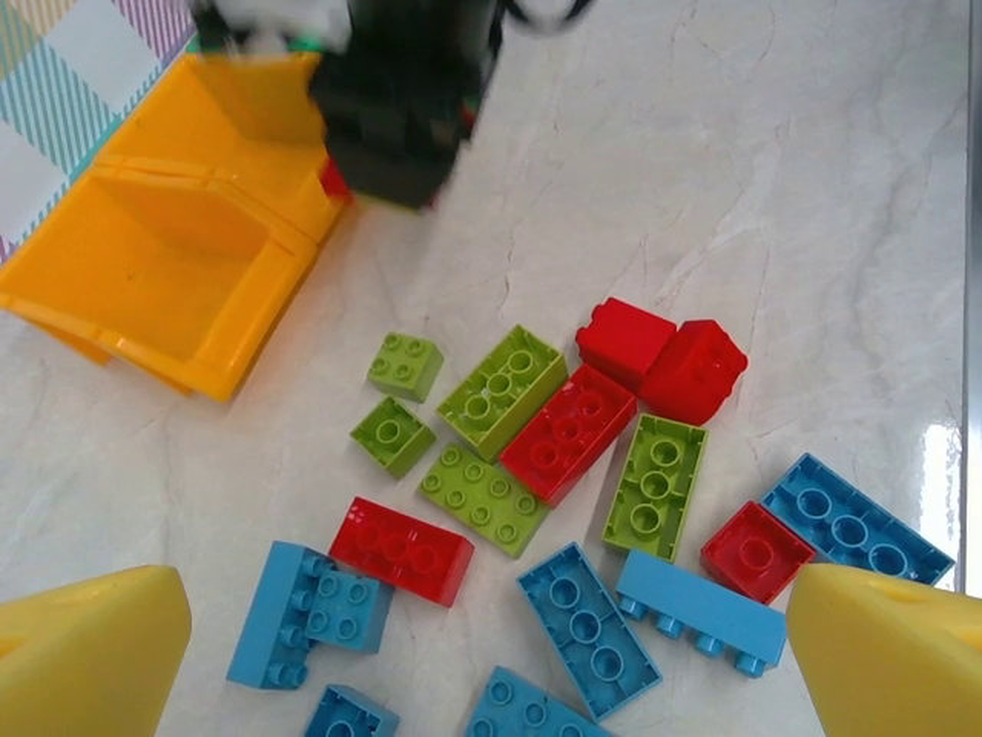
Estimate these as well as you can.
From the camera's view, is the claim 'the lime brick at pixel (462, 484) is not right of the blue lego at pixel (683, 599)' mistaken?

no

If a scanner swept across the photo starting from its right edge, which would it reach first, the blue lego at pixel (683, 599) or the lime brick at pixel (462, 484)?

the blue lego

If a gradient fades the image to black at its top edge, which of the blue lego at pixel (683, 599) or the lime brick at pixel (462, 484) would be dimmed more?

the lime brick

